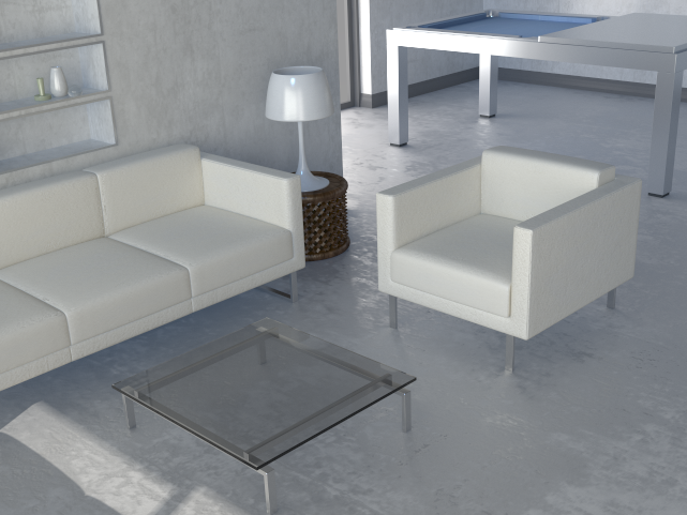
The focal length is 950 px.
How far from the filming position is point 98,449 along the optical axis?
325 cm

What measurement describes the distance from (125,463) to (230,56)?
2375mm

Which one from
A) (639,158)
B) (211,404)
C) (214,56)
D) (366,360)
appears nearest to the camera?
(211,404)

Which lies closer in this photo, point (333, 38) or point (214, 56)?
point (214, 56)

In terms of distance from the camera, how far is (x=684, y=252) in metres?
4.76

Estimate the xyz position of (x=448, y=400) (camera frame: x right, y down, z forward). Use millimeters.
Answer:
(383, 525, 3475)

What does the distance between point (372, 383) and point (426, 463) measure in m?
0.32

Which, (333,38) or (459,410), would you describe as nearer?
(459,410)

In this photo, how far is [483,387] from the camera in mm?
3564

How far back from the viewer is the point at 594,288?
3.85 m

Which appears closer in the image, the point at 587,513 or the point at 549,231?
the point at 587,513

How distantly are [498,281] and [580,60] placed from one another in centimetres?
256

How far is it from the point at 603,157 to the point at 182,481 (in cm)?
425

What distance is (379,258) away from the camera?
3979mm

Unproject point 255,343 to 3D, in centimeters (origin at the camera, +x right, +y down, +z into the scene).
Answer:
(-33, 32, 355)

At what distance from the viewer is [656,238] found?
4.95 metres

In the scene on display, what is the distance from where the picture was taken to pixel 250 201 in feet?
14.3

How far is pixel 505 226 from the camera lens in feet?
13.4

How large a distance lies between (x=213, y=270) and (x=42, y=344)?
802 millimetres

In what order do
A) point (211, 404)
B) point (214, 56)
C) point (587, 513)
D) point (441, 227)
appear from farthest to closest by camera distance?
point (214, 56) > point (441, 227) > point (211, 404) > point (587, 513)

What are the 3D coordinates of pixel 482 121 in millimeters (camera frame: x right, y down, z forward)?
(1083, -1058, 7481)

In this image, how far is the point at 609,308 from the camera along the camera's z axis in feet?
13.7

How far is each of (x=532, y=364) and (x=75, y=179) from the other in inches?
81.0
